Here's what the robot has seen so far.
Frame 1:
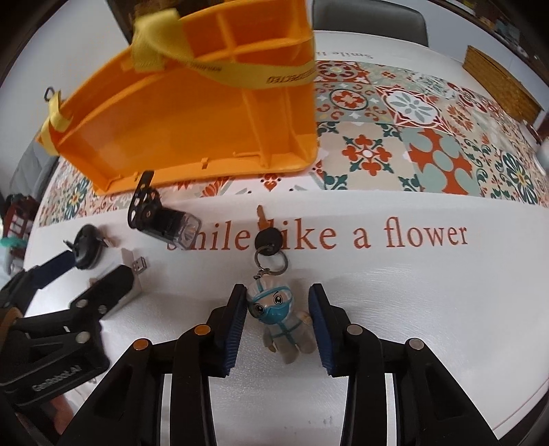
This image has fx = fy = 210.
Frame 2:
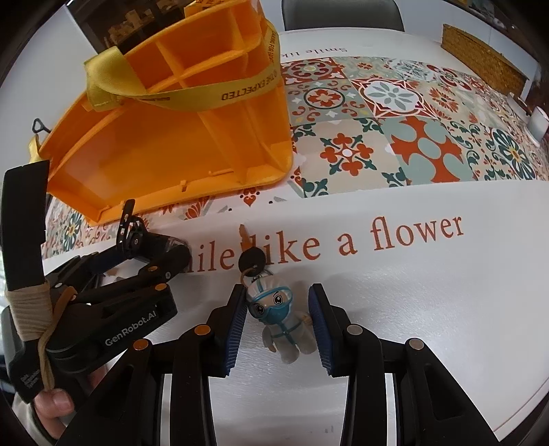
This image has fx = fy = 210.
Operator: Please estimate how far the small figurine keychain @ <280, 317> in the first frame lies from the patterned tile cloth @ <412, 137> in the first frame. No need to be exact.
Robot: 22 cm
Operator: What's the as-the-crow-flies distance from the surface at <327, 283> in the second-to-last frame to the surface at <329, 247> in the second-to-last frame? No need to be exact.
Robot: 3 cm
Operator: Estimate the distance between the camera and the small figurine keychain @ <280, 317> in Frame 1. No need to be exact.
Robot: 10 cm
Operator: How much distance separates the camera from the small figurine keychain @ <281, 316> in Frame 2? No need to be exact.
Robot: 10 cm
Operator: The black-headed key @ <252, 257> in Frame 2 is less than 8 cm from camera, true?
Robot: nope
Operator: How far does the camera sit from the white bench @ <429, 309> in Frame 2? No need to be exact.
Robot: 12 cm
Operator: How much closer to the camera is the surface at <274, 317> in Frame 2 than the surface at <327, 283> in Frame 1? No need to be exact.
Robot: 4 cm
